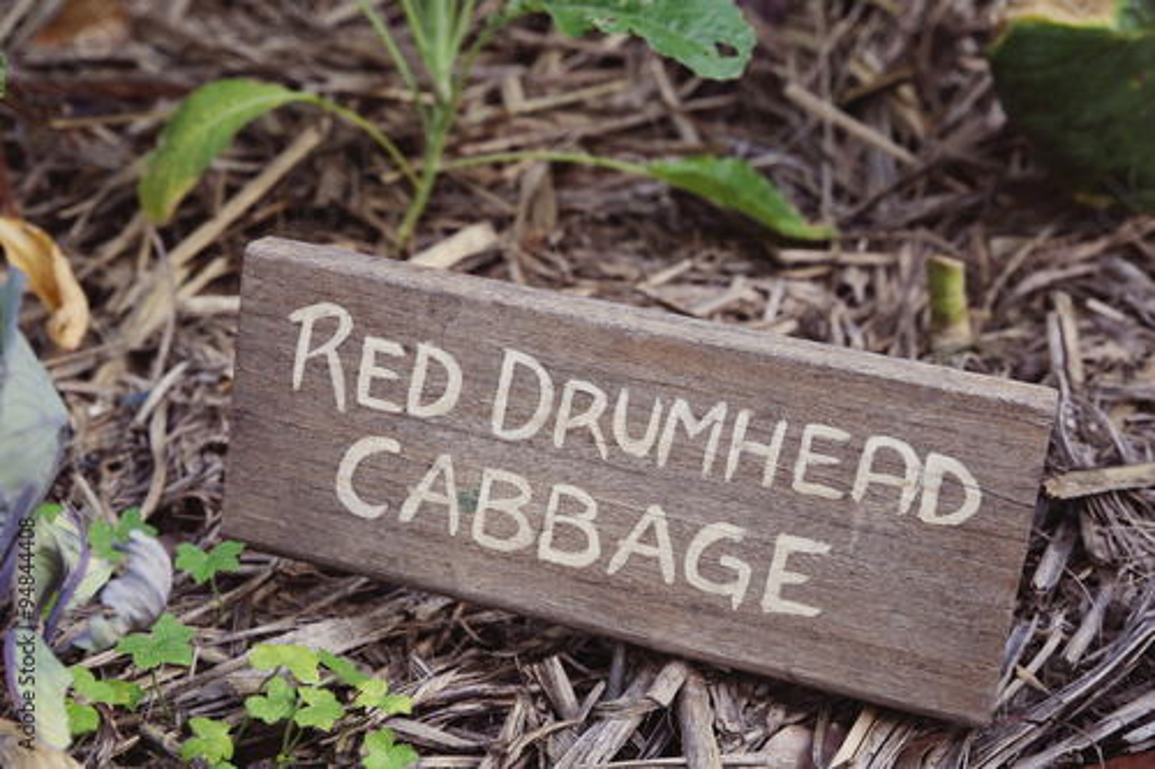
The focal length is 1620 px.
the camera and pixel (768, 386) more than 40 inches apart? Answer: no
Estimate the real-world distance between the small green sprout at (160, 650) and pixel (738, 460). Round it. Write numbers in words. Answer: seven inches
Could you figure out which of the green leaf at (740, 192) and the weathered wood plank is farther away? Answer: the green leaf
